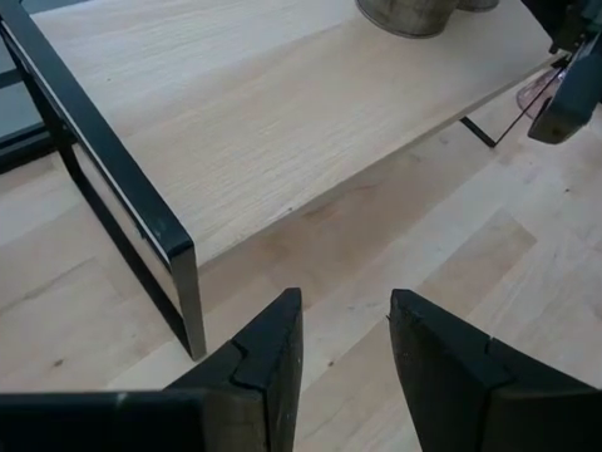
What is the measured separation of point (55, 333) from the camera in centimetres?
29.8

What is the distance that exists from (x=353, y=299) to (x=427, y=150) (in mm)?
206

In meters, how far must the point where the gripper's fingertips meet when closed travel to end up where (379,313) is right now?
0.252

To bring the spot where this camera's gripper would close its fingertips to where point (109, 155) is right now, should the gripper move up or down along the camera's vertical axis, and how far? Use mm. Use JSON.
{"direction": "up", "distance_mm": 50}

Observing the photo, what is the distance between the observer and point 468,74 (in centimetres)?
29.4

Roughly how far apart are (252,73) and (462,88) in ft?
0.482

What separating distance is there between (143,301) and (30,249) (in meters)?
0.102

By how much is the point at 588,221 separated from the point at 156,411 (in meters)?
0.528

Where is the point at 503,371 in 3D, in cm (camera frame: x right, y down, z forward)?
(3.2, 2.3, 6.2)

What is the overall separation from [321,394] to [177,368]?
0.362 ft

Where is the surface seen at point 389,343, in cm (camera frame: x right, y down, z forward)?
(7.4, 9.8, 33.6)

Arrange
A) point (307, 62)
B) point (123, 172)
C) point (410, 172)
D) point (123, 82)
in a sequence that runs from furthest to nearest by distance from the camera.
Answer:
point (410, 172), point (307, 62), point (123, 82), point (123, 172)

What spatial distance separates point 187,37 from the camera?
26.1 cm

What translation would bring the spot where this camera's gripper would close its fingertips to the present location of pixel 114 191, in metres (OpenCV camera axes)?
(-0.095, -0.036, 0.073)

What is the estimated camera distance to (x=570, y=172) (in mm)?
479

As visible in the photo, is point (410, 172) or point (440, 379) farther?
point (410, 172)

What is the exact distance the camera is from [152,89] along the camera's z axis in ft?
0.770

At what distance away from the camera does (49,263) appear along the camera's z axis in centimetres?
32.2

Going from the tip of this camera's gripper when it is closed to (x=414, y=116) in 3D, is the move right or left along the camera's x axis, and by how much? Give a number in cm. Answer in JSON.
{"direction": "right", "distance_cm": 6.2}

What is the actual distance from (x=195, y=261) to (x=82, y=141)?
75 mm

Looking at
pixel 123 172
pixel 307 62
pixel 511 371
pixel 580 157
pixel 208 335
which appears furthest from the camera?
pixel 580 157

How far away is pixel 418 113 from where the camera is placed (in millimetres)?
264

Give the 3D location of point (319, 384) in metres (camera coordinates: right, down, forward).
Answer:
(0.014, 0.123, 0.311)

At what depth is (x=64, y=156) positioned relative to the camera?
0.340 meters

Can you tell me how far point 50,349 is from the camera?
292mm

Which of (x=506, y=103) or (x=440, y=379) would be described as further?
(x=506, y=103)

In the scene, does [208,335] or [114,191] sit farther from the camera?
[208,335]
